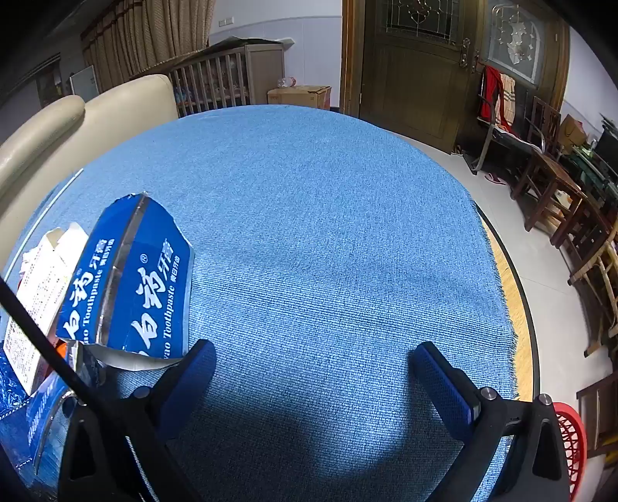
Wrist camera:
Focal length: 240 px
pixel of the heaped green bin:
can't see any heaped green bin
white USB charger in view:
no
the torn blue toothpaste box near (x=131, y=282) observed depth:
3 inches
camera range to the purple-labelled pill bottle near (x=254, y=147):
not in frame
